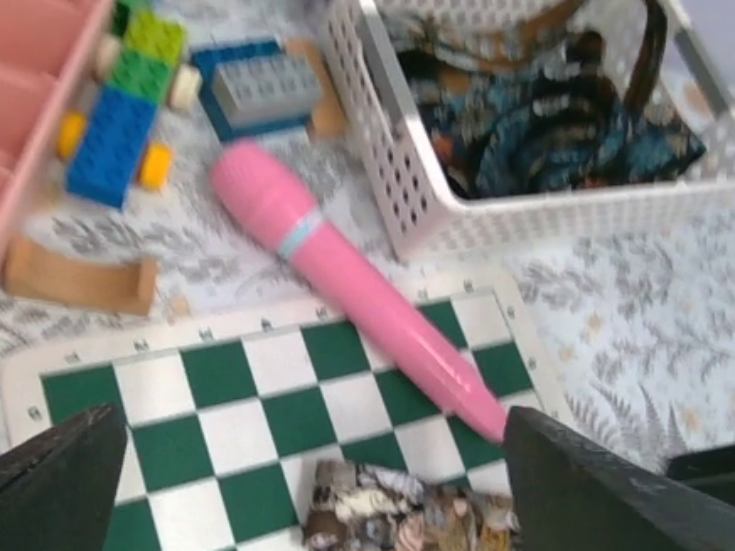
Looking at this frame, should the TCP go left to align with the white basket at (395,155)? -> No
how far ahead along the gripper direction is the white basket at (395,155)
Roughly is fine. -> Roughly 292 millimeters.
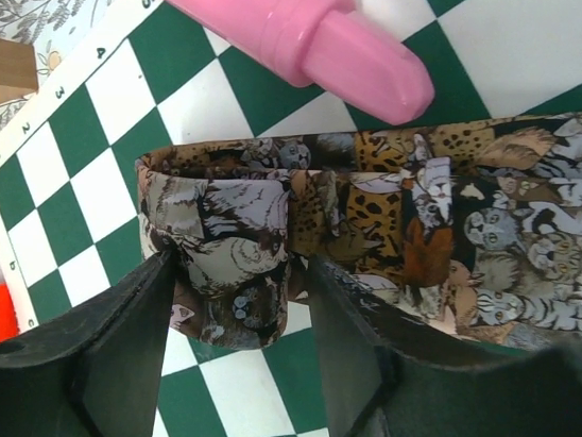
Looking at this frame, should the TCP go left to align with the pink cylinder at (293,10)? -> No
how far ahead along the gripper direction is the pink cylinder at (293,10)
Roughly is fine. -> Roughly 45 millimeters.
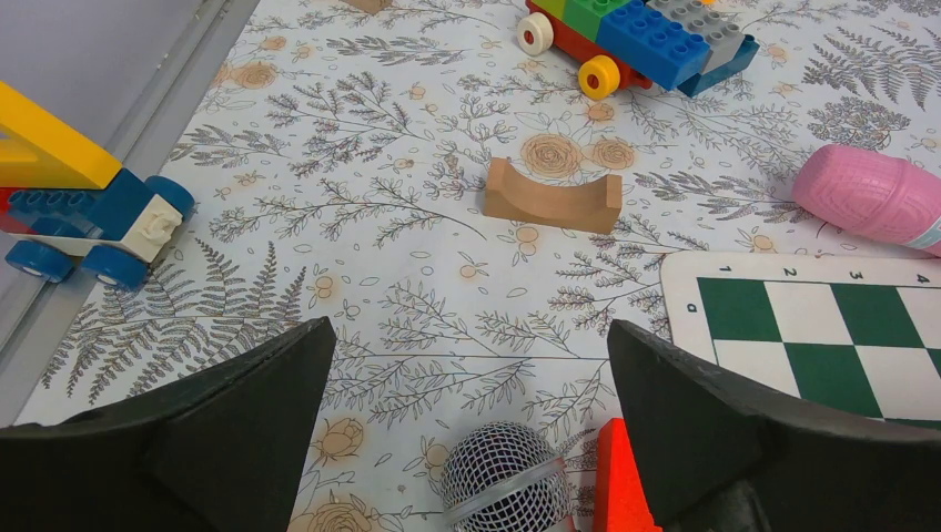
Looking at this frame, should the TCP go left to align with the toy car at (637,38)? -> No
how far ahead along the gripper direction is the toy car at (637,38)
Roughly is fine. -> Roughly 223 millimeters.
